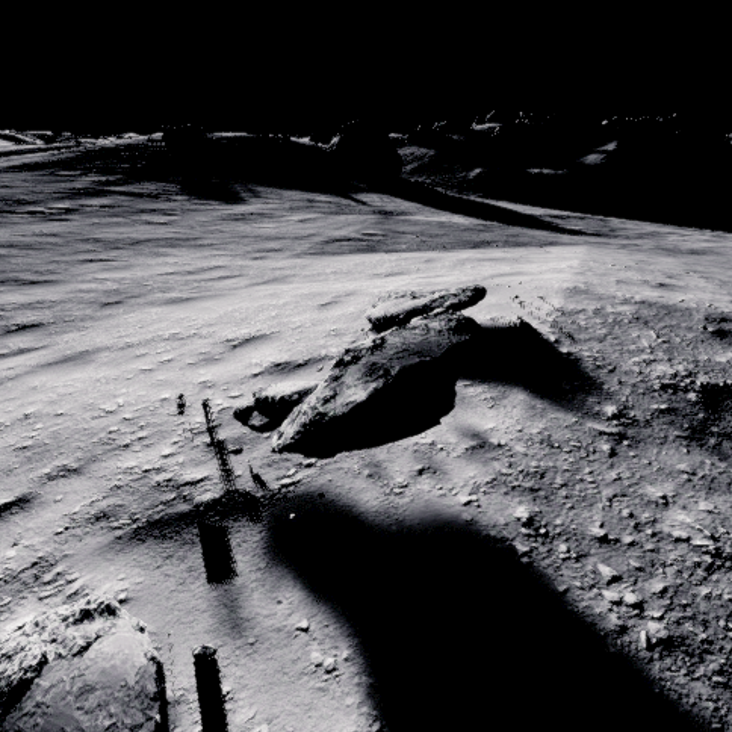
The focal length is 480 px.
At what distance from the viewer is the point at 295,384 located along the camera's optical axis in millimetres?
2967

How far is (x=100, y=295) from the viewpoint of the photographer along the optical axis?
8.42 metres

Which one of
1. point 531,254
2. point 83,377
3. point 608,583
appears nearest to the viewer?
point 608,583

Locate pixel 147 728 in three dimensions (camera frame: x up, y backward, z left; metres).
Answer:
(-1.16, -1.50, 0.70)

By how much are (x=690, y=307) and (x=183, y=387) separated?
5.08m

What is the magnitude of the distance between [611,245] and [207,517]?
15191mm

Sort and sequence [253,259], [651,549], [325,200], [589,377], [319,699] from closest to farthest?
[319,699]
[651,549]
[589,377]
[253,259]
[325,200]

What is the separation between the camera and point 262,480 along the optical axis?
2860 millimetres

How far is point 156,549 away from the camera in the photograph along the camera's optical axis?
242cm

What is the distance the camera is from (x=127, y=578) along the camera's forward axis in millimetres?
2263

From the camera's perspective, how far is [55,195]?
18.2 meters

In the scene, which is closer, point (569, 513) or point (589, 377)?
point (569, 513)

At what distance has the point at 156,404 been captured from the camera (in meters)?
3.98

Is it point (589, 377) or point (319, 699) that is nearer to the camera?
point (319, 699)

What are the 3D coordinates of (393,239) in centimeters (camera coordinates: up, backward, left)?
(351, -1357, -75)

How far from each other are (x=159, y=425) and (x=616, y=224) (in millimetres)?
24541

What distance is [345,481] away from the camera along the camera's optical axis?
2.76 m

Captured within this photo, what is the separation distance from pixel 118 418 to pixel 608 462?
3545mm

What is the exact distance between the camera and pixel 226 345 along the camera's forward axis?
5.17 metres

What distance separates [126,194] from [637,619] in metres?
22.0

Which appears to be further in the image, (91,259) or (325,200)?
(325,200)

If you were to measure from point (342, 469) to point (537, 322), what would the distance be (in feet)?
8.76

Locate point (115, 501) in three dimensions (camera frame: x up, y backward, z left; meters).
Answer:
(-0.81, -2.83, 1.51)
